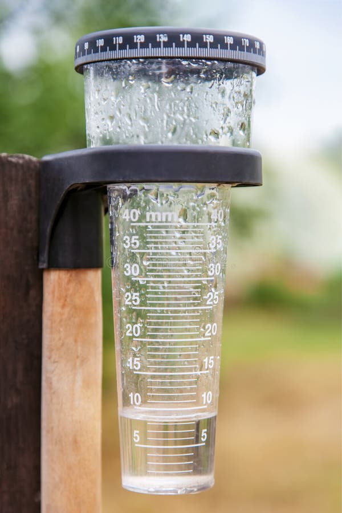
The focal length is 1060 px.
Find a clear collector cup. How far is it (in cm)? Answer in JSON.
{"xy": [167, 243], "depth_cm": 50.1}
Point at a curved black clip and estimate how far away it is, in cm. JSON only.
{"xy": [118, 167], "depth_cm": 48.8}
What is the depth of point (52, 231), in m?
0.53
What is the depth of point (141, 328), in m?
0.51
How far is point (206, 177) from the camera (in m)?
0.49
